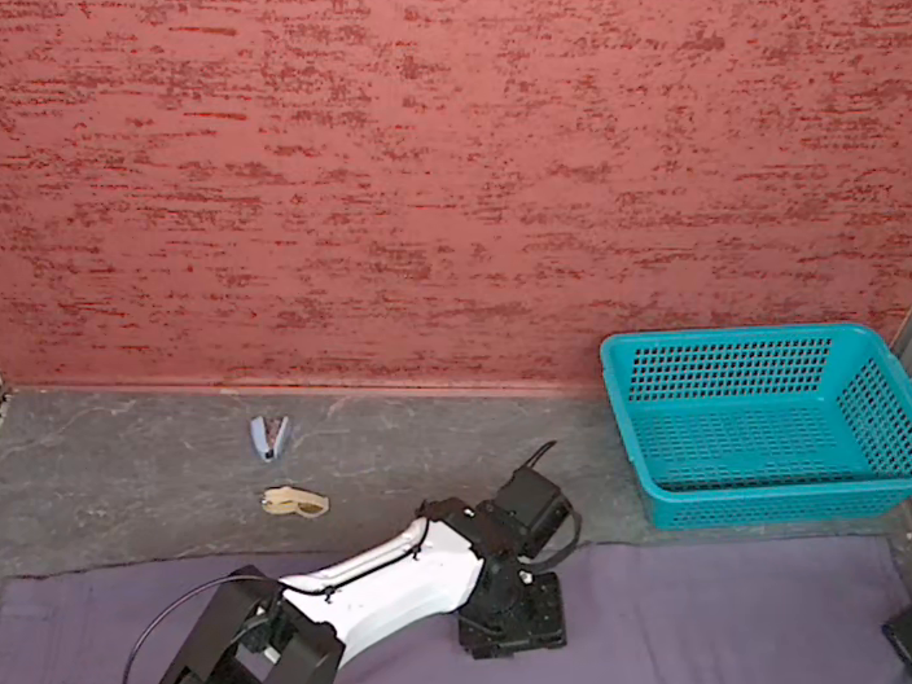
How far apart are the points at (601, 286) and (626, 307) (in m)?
0.051
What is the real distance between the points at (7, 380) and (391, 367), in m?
0.519
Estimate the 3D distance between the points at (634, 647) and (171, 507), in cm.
55.6
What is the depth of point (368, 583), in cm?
64.9
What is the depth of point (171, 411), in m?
1.221
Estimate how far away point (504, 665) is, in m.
0.965
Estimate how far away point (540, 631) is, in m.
0.884
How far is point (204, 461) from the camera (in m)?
1.175
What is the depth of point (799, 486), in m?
1.004
